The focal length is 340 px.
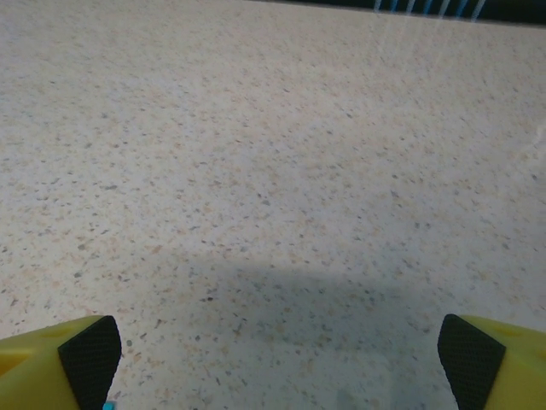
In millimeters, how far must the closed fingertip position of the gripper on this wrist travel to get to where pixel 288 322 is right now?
80

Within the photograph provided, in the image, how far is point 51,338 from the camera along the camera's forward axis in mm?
74

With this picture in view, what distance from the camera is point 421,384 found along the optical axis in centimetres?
15.4

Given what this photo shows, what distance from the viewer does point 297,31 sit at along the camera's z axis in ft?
1.119

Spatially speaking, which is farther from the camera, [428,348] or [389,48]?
[389,48]

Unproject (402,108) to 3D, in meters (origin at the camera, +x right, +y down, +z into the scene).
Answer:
(0.105, -0.081, 0.272)

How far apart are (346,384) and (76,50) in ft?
1.153

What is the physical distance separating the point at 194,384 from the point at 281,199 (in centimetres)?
11.5

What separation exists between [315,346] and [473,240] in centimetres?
11.8

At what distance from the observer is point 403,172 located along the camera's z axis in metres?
0.230

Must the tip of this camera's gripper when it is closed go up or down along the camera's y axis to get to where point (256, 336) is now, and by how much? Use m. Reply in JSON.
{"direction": "down", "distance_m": 0.029}

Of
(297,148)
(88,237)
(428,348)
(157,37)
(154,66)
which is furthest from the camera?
(157,37)

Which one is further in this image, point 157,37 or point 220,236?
point 157,37

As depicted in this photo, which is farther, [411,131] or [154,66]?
[154,66]

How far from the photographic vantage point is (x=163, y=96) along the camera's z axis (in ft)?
0.894

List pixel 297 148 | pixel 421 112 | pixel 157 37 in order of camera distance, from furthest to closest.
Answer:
pixel 157 37 > pixel 421 112 > pixel 297 148

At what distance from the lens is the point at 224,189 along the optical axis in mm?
218

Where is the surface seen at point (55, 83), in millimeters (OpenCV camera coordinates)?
(-185, -106, 279)

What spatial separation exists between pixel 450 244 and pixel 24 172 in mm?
278

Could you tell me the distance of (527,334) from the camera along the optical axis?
75mm

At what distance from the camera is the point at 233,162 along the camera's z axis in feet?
0.761

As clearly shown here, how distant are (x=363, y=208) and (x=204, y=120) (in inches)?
5.42

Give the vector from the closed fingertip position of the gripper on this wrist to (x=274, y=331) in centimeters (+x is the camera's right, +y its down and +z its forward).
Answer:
(-0.1, 2.7, 7.4)

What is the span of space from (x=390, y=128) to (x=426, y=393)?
0.181 meters

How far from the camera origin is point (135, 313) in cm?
17.0

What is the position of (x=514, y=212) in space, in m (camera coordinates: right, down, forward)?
(0.155, 0.002, 0.214)

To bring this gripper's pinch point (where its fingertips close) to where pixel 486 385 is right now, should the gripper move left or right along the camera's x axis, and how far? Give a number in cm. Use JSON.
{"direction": "right", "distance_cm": 4.6}
